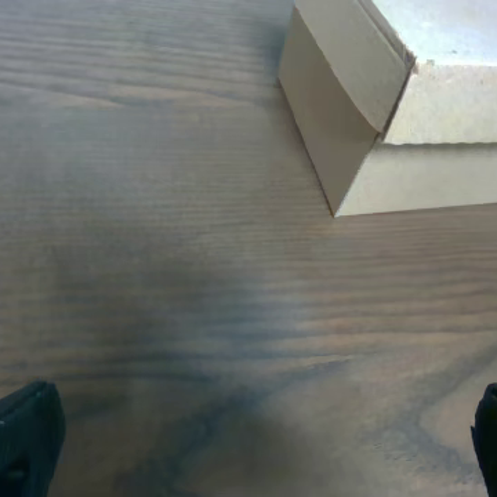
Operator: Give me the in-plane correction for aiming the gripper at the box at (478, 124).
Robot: 101 mm right / 33 mm up
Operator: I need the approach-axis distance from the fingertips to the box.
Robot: 144 mm
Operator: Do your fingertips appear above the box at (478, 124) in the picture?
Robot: no
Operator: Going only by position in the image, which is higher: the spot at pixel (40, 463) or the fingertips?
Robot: the fingertips
